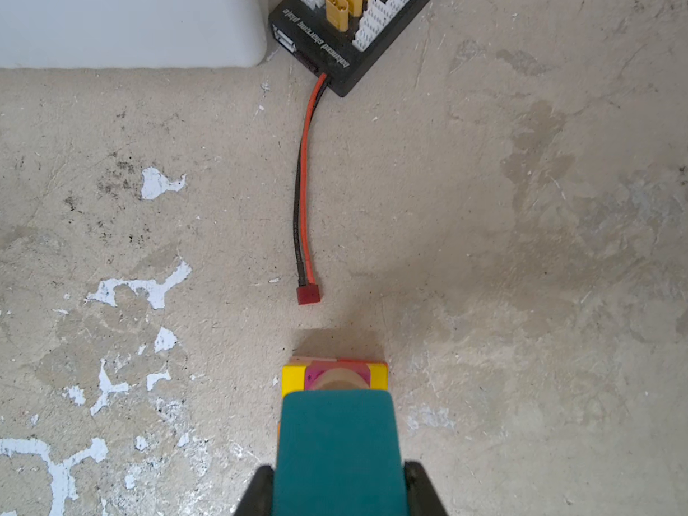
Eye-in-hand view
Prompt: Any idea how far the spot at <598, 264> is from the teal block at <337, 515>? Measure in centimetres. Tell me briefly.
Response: approx 24.4 centimeters

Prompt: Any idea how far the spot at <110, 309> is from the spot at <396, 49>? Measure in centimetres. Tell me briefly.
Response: approx 25.2 centimeters

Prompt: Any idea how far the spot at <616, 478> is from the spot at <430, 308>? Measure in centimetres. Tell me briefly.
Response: approx 14.4 centimeters

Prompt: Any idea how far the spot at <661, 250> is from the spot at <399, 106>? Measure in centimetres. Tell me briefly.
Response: approx 19.1 centimeters

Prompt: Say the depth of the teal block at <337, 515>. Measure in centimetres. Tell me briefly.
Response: Depth: 7.3 centimeters.

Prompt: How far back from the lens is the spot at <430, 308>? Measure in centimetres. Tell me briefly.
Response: That's 24.2 centimeters.

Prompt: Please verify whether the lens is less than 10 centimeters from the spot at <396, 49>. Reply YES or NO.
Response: NO.

